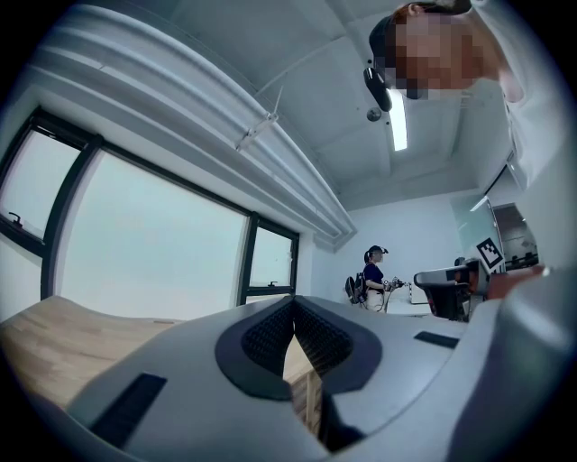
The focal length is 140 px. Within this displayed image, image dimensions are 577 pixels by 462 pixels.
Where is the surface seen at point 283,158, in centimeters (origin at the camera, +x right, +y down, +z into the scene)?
(-5.5, -58.9, 106.3)

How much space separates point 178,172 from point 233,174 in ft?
1.57

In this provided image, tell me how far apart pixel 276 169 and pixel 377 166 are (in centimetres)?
247.3

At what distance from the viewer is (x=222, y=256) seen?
4.198 feet

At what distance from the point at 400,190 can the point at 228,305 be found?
343.4 cm

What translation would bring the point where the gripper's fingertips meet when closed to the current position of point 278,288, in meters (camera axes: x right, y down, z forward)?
(-0.169, 0.746, 1.626)

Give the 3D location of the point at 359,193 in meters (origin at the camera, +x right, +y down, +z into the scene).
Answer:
(1.570, -0.801, 2.856)

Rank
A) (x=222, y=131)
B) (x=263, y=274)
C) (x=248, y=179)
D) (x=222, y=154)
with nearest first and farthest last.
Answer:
(x=222, y=131) → (x=222, y=154) → (x=248, y=179) → (x=263, y=274)

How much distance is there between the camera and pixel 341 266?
2603mm

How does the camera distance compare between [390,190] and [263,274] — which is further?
[390,190]

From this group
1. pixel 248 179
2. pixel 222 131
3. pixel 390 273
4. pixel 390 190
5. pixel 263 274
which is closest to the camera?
pixel 222 131

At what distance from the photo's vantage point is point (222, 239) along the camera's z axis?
1.31 m

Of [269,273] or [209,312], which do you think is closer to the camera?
[209,312]

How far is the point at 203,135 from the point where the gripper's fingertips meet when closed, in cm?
127.2

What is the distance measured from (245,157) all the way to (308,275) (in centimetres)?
167.5

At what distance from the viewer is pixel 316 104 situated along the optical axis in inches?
60.57

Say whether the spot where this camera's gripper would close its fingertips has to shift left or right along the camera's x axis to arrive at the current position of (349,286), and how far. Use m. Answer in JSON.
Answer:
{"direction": "right", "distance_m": 0.895}

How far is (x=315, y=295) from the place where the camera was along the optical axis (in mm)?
1916

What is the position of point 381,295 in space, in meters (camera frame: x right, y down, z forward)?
(1.229, 0.898, 1.520)

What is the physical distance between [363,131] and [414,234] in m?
1.97

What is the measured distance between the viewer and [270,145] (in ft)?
3.08

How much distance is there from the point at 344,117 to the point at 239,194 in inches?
78.42

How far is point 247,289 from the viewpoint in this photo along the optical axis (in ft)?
4.37

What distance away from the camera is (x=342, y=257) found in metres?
2.66

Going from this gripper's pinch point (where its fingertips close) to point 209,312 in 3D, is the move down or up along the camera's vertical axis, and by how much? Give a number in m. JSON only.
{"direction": "down", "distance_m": 0.740}

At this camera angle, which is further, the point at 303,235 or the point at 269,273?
the point at 303,235

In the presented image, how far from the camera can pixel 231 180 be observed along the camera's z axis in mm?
1082
